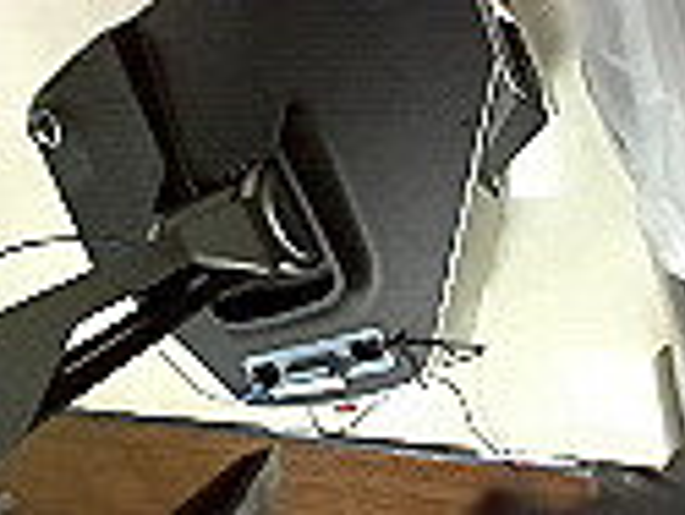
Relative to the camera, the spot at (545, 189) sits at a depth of 28.9 in.
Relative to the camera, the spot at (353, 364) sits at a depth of 22.9 in.
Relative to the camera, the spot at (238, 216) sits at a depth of 18.1 in.
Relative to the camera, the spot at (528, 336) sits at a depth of 33.1 in.
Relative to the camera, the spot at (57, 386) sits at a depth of 12.9 in.
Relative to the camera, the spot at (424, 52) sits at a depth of 18.0 in.
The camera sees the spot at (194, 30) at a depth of 24.2 in.
